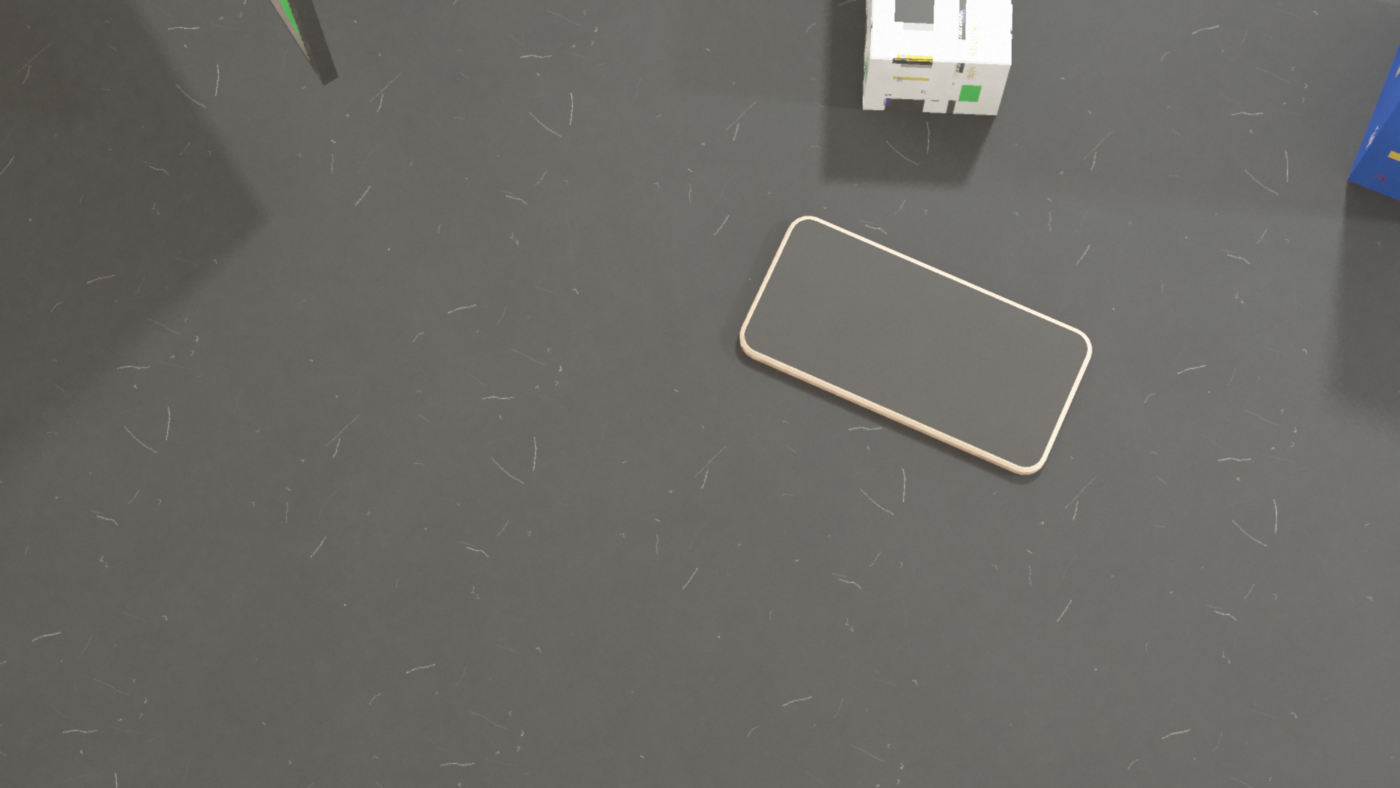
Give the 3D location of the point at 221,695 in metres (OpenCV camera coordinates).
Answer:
(-0.225, 0.142, 1.285)

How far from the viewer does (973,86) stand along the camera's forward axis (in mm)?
1325

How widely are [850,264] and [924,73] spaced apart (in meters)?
0.10

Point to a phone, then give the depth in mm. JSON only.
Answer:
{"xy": [916, 345], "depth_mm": 1321}

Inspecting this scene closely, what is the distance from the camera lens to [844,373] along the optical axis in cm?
131.7

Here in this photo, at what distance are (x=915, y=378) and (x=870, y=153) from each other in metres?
0.12

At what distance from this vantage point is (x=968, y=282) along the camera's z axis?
1.34 metres

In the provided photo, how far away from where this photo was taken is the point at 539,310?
133.5 cm

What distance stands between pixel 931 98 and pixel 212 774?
0.47 metres

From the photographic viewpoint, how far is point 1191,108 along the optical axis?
136.2 cm

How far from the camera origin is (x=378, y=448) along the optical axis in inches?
51.84

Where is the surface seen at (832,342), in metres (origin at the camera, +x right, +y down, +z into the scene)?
(0.064, -0.025, 1.322)

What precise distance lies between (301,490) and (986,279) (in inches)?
13.70

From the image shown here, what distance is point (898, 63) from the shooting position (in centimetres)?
130.2

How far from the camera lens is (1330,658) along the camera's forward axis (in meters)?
1.29
